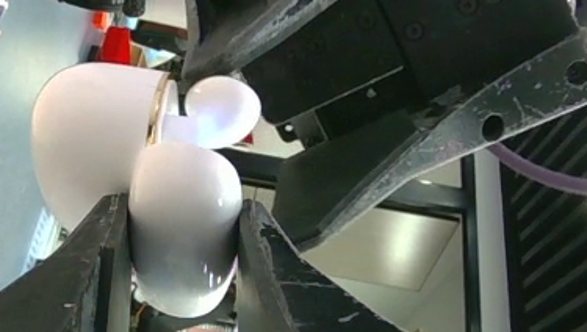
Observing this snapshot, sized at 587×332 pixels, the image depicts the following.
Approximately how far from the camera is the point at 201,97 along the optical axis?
0.487ft

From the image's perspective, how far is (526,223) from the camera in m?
4.500

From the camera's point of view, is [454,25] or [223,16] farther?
[454,25]

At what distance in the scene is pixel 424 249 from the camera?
4.874 metres

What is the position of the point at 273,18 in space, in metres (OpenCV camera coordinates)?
(-0.005, -0.036, 0.164)

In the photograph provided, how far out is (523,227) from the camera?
14.906 ft

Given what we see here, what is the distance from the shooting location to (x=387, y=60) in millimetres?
227

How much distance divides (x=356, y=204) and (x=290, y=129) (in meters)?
0.077

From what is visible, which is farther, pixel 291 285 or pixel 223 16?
pixel 223 16

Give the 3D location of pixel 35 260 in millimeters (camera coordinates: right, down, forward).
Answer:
(-328, 121, 824)

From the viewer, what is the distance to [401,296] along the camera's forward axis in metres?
4.916

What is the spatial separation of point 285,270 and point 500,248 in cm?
468.2

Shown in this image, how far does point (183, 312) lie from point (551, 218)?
4.394 metres

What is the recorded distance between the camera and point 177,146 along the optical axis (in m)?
0.127

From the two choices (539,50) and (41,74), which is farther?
(41,74)

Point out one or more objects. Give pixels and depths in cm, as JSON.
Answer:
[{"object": "white charging case", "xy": [182, 240], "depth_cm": 12.6}]

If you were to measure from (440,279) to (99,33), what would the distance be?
4.159 metres

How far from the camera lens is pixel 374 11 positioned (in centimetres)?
22.4
